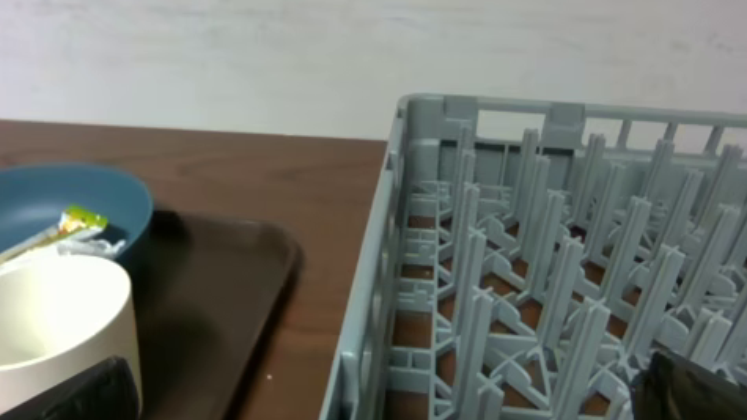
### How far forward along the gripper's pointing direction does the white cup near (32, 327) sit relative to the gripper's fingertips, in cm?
Approx. 13.2 centimetres.

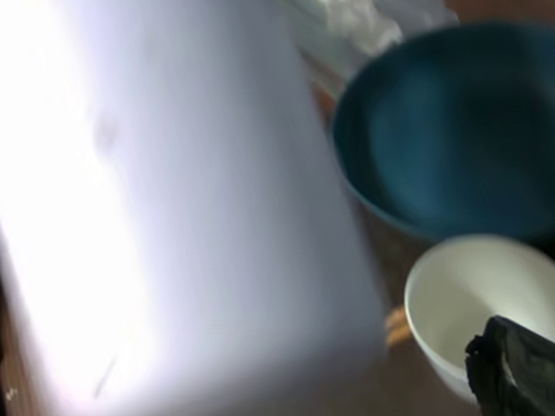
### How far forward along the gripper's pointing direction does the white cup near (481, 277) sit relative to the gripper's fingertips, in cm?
Approx. 13.6 centimetres.

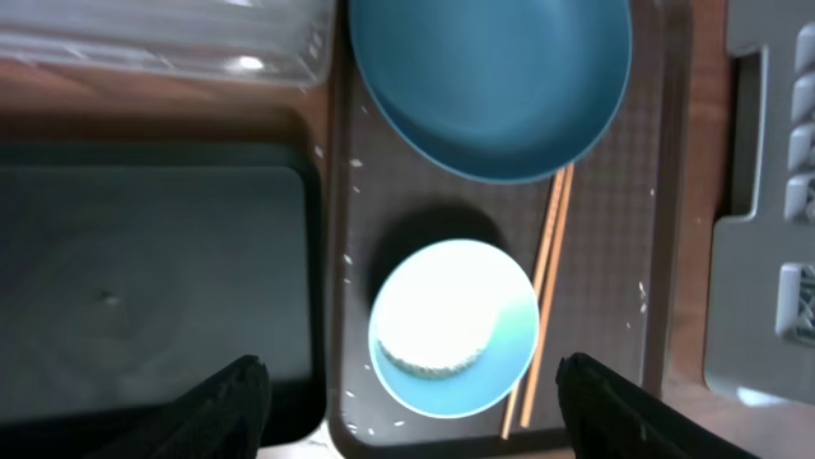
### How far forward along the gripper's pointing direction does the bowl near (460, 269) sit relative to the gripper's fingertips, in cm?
Approx. 19.1 centimetres.

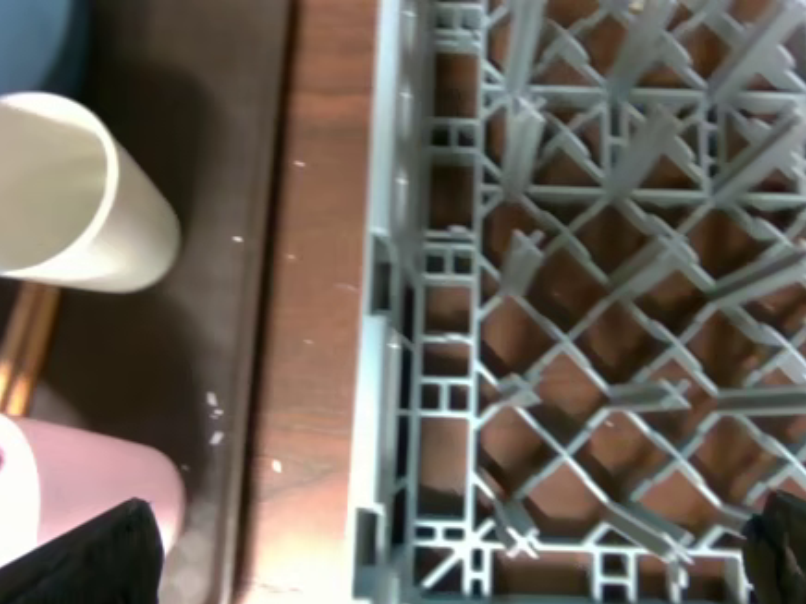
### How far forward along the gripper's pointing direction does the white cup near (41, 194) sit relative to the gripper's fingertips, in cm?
Approx. 20.2 centimetres.

